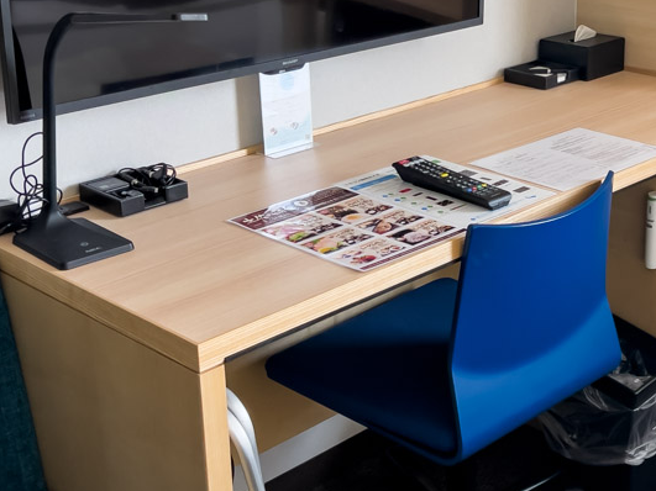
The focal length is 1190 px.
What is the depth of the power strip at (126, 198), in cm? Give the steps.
Edges: (79, 195), (187, 195)
Physical size across the view ≈ 17.8 cm
Apparent size = 187 - 79 = 108 px
Depth = focal length × physical size / apparent size = 1190 × 17.8 / 108 = 196.1 cm
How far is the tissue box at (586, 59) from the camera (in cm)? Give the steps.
Edges: (537, 54), (624, 58)
Physical size across the view ≈ 20.1 cm
Apparent size = √((624 - 537)² + (58 - 54)²) = 87 px
Depth = focal length × physical size / apparent size = 1190 × 20.1 / 87 = 274.9 cm
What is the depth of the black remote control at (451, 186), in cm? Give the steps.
Edges: (392, 163), (510, 201)
Physical size across the view ≈ 20.8 cm
Apparent size = √((510 - 392)² + (201 - 163)²) = 124 px
Depth = focal length × physical size / apparent size = 1190 × 20.8 / 124 = 199.6 cm
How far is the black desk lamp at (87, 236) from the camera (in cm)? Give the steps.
Edges: (137, 13), (55, 268)
Physical size across the view ≈ 39.8 cm
Apparent size = √((137 - 55)² + (268 - 13)²) = 268 px
Depth = focal length × physical size / apparent size = 1190 × 39.8 / 268 = 176.7 cm
